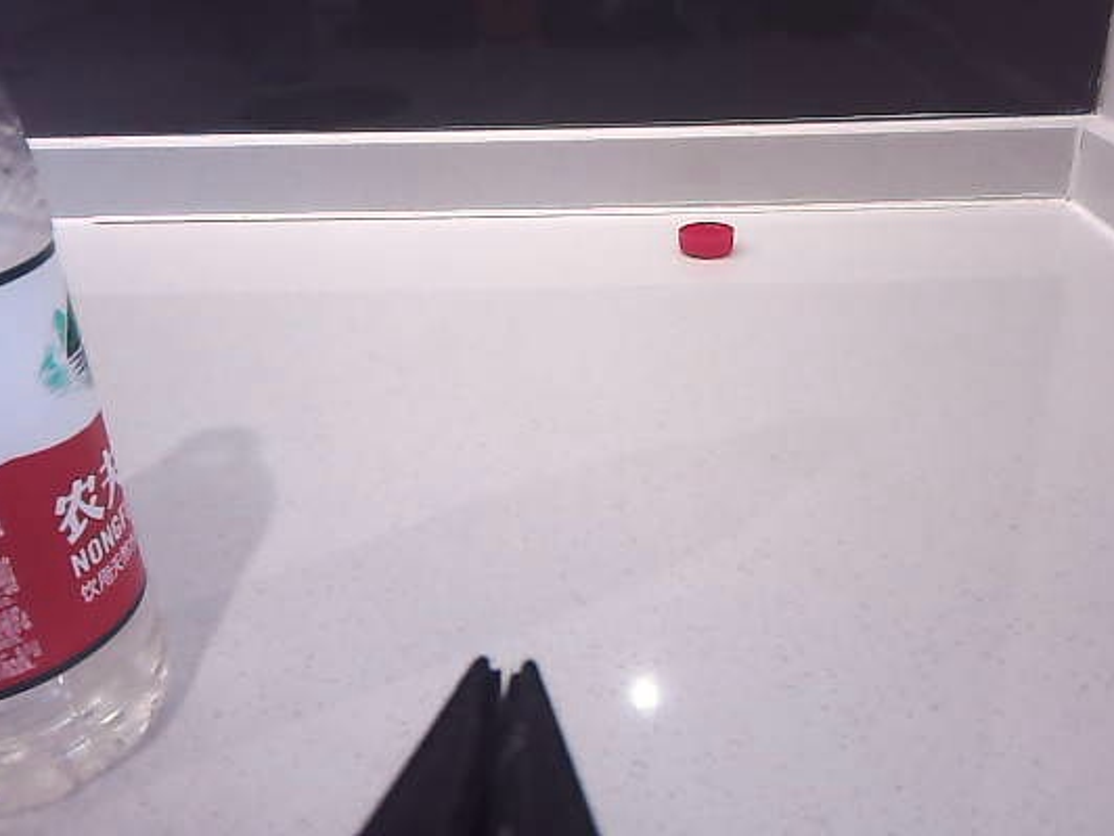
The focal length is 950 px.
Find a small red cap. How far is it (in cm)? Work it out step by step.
Pixel: (708, 239)
Edges: (679, 240), (733, 240)
Apparent span = 733 - 679 = 54 px
Real span ~ 3.2 cm
Depth = focal length * real span / apparent span = 950 * 3.2 / 54 = 56.3 cm
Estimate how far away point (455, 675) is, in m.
0.261
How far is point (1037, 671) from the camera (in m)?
0.257
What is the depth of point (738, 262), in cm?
54.4
